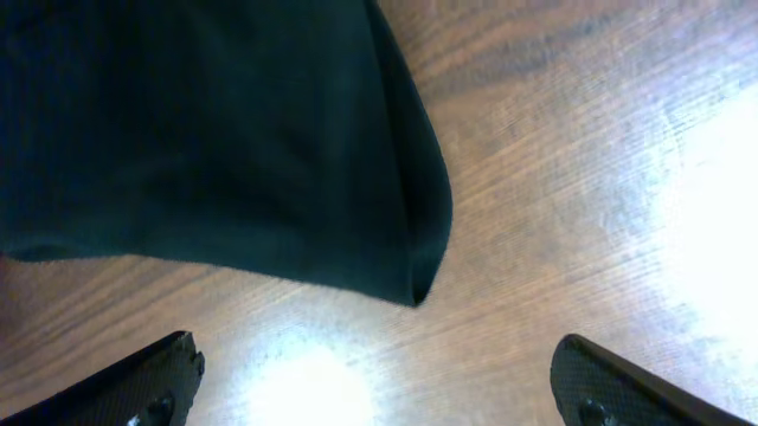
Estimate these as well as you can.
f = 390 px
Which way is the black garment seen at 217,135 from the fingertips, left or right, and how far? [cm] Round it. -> Left 6 cm
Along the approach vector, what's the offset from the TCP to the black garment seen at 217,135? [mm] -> Roughly 77 mm
